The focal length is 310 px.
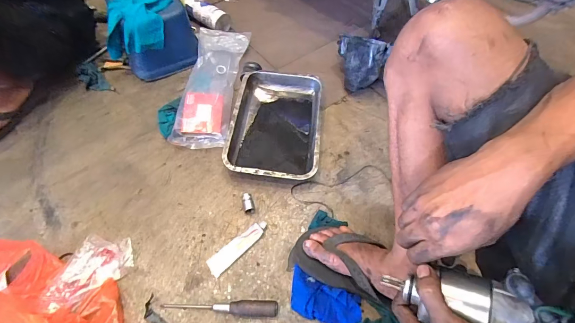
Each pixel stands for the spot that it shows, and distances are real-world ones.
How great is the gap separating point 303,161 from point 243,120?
0.190 m

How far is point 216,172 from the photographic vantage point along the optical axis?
2.467ft

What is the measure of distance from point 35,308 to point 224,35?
0.856 m

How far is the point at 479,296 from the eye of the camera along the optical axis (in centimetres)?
30.2

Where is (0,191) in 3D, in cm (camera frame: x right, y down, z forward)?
(-67.9, 7.1, 73.9)

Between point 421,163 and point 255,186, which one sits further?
point 255,186

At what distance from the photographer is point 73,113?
887 mm

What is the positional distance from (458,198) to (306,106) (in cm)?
60.8

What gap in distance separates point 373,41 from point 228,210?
0.524m

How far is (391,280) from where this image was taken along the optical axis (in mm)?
346

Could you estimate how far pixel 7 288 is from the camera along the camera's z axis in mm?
581

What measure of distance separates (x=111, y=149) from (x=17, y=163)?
230 millimetres

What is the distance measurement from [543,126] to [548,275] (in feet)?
0.576

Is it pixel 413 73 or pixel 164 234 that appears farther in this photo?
pixel 164 234

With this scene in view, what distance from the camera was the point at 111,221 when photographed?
0.681 meters

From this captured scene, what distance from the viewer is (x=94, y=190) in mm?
729

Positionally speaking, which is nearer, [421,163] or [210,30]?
[421,163]

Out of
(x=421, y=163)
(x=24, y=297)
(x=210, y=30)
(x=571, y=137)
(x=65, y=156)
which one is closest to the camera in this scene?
(x=571, y=137)

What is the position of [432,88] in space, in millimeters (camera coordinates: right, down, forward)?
(151, -76, 325)

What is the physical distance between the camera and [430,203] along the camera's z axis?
29.9cm

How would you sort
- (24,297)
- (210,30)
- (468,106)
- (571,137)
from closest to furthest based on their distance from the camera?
(571,137) < (468,106) < (24,297) < (210,30)

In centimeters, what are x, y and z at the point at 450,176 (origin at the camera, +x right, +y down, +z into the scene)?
(15.4, 1.4, 29.5)

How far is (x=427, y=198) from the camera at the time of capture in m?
0.303
